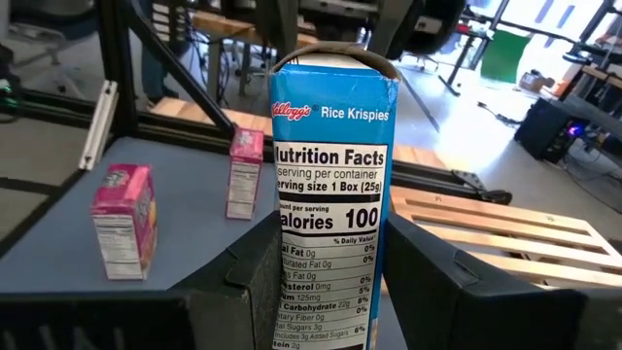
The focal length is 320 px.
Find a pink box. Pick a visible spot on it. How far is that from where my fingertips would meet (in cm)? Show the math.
Where the fingertips would meet: at (339, 226), depth ~ 10.9 cm
Pink box: at (123, 213), depth ~ 30.7 cm
Forward = object depth - fingertip depth = 30.7 - 10.9 = 19.8 cm
Right of the fingertips ~ -19.2 cm
Down from the fingertips ~ 2.2 cm
Straight-line distance = sqrt(forward**2 + right**2 + down**2) = sqrt(19.8**2 + (-19.2)**2 + 2.2**2) = 27.7 cm
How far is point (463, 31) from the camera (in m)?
3.555
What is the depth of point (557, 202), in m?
2.450
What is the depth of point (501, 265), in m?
0.281
